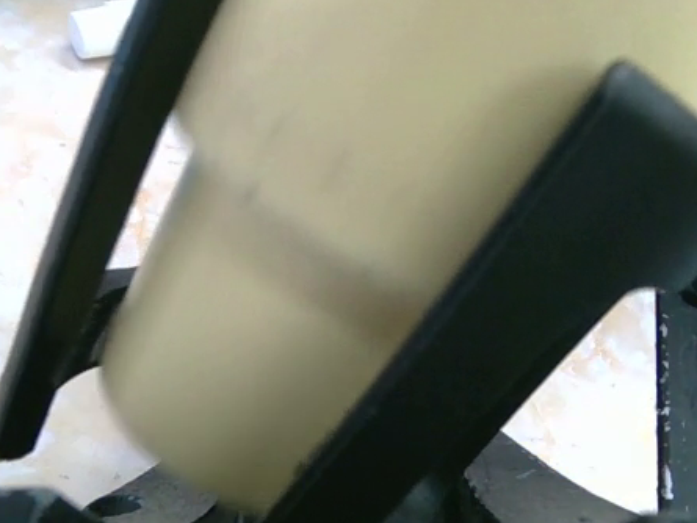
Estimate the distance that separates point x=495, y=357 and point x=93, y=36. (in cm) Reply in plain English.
Best guess: 37 cm.
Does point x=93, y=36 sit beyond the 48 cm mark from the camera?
No
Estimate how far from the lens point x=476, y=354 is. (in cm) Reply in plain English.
The depth is 5 cm.
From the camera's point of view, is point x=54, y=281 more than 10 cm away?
No
